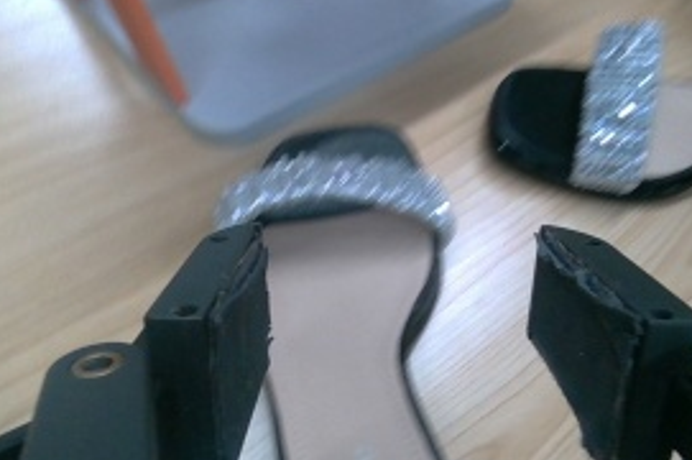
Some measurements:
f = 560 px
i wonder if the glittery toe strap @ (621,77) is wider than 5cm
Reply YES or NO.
NO
